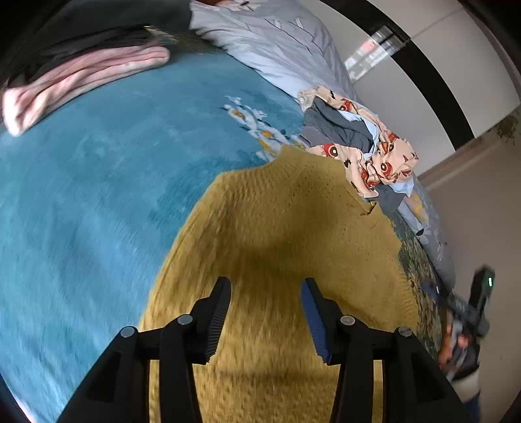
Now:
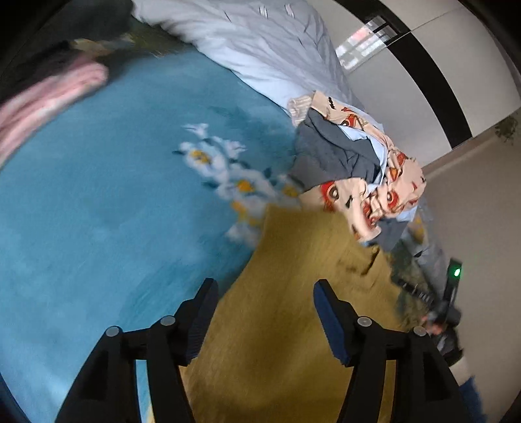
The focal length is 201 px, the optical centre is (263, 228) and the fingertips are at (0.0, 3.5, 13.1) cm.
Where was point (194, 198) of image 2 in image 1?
[234, 131]
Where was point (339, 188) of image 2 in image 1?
[338, 149]
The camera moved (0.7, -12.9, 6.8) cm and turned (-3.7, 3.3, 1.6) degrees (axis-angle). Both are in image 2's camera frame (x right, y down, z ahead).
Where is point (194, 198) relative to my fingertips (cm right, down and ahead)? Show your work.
Match in image 1: (234, 131)
Lens distortion: too large to triangulate
Depth ≈ 19.0 cm
Right of the camera ≈ -6.8 cm
Down from the camera ≈ -3.0 cm
Offset = (right, down, depth) - fingertips = (-6.8, -3.0, 19.0) - (0.0, 3.5, 13.1) = (-6.8, -6.5, 5.9) cm
If I closed now, would that point be between the fingertips? no
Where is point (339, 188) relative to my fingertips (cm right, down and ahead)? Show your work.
Match in image 1: (338, 149)
Lens distortion: too large to triangulate
Depth ≈ 31.0 cm
Right of the camera ≈ 12.6 cm
Down from the camera ≈ -6.5 cm
Offset = (right, down, depth) - fingertips = (12.6, -6.5, 31.0) - (0.0, 3.5, 13.1) = (12.6, -10.0, 17.9) cm
If I closed now, would that point be between the fingertips? no
